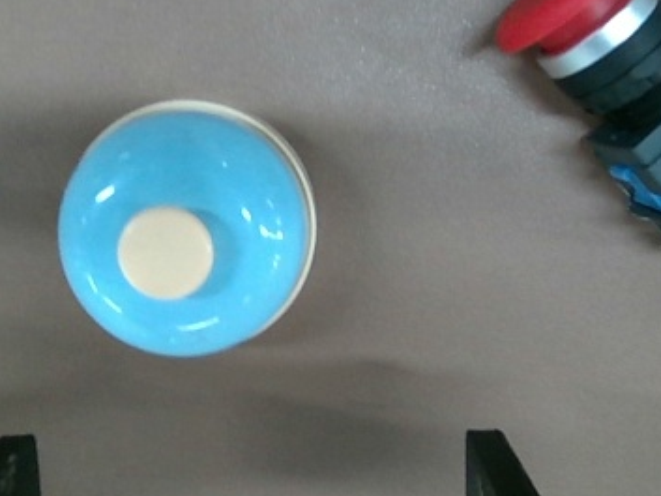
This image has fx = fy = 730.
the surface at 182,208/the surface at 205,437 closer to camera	The surface at 182,208
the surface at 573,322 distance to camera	19.7 centimetres
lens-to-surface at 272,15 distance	17.9 centimetres
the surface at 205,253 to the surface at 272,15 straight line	6.8 centimetres
